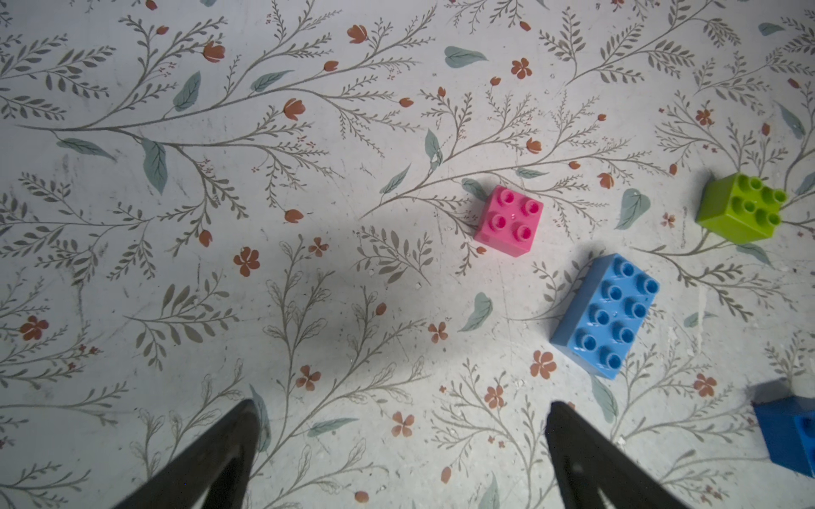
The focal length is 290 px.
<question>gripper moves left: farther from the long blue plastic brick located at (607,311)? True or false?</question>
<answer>true</answer>
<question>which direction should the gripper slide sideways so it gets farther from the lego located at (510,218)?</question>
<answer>left</answer>
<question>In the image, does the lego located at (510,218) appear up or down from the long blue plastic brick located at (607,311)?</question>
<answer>up</answer>
